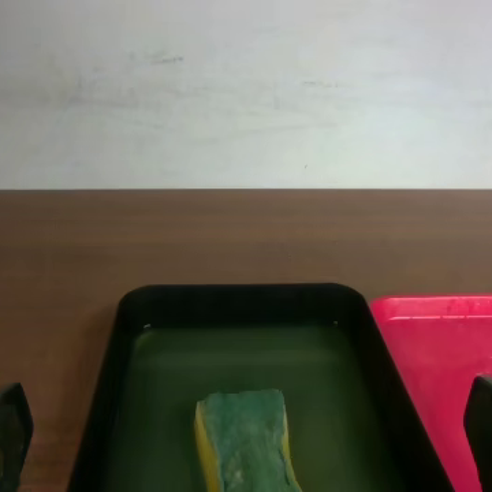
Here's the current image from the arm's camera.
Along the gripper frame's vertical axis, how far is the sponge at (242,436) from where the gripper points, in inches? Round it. Move the gripper 5 in down.
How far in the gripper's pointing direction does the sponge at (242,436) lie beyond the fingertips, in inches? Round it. 4 in ahead.
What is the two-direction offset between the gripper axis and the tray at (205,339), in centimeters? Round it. Move 4 cm to the left and 15 cm down.
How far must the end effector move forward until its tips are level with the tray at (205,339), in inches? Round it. Around 8 in to go.
